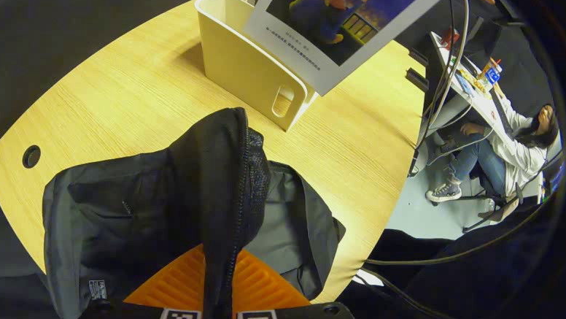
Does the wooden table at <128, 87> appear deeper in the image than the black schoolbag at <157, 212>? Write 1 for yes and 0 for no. 1
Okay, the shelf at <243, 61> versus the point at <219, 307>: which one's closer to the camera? The point at <219, 307>.
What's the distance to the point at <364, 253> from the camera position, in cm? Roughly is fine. 40cm.
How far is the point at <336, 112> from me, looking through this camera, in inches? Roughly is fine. 19in.
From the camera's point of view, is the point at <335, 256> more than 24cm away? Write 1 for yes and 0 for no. 1
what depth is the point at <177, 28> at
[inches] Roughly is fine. 19in.
